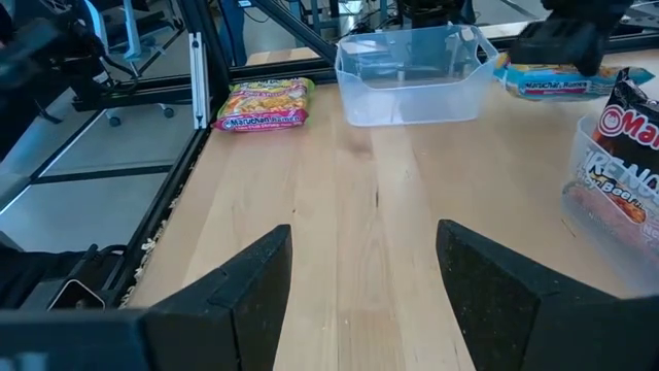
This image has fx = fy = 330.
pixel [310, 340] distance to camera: 251 millimetres
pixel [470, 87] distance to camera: 407 millimetres
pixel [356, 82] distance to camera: 411 millimetres
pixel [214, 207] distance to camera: 377 millimetres
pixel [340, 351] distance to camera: 242 millimetres
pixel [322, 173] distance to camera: 399 millimetres
